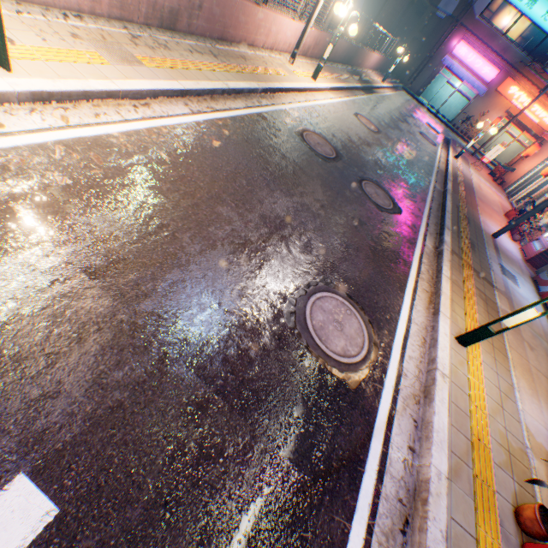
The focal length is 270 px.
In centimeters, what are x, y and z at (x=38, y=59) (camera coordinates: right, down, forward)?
(-311, -283, 362)

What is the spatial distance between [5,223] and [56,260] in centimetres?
55

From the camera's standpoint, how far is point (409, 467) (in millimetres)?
3020

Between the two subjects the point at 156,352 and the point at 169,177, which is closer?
the point at 156,352

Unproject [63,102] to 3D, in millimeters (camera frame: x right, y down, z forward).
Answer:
(-2775, -2266, 3617)

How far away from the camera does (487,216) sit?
11.6 m

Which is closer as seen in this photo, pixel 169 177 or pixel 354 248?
pixel 169 177

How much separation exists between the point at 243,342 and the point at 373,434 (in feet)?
5.88

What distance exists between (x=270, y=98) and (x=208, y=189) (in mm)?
5134

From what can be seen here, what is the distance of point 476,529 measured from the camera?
2.75 metres

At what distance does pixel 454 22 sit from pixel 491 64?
5.13m

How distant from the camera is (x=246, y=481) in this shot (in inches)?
87.7

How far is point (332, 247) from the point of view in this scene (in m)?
4.85

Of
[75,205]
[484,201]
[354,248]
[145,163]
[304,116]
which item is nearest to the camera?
[75,205]

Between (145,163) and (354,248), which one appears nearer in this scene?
(145,163)

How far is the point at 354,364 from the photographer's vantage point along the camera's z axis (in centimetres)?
352

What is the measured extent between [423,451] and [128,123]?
5.85 m

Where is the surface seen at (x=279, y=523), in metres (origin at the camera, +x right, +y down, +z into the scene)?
(0.04, 1.98, 2.18)

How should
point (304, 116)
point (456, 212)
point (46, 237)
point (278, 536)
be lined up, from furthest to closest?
point (456, 212) > point (304, 116) > point (46, 237) > point (278, 536)

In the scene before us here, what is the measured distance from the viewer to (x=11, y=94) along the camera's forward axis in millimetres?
3123

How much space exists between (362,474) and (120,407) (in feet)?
7.78

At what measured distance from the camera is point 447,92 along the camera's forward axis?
97.4 ft

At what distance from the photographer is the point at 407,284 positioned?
17.6 feet
